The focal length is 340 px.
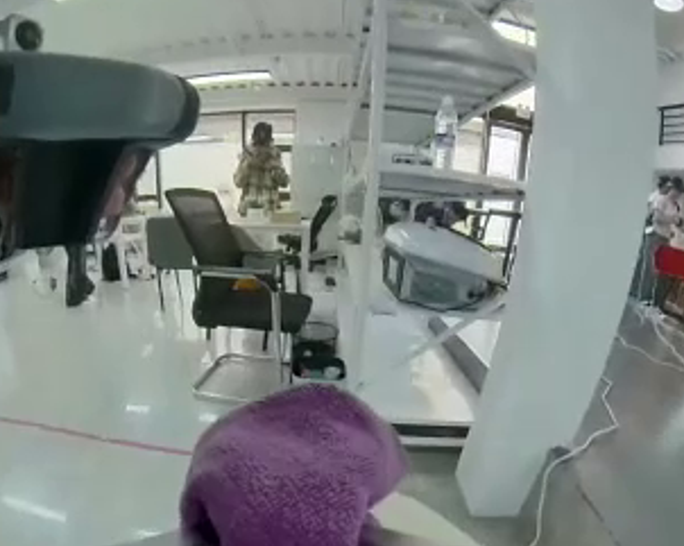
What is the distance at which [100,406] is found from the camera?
1.309 m

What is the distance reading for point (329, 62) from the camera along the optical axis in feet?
13.187

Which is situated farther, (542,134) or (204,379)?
(204,379)

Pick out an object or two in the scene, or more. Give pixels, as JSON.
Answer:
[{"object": "cloth", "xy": [284, 488]}]

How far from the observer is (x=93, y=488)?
0.842 metres

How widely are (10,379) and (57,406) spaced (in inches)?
22.89

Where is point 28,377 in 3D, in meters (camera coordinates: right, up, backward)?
(-1.831, -0.517, -1.451)

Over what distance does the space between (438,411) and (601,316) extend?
27.07 inches

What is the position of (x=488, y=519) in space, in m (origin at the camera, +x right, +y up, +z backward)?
(0.521, -0.790, -0.922)

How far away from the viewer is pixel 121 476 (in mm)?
921

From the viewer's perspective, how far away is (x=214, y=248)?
4.927 feet

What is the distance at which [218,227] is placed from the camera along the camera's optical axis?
165.2 cm

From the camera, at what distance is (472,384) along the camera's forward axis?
4.807ft

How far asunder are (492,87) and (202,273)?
1381mm

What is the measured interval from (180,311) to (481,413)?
8.112 ft

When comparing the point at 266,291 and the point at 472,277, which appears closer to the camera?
the point at 472,277

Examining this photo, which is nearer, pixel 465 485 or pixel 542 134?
pixel 542 134

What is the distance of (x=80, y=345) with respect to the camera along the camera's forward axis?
1.926 metres
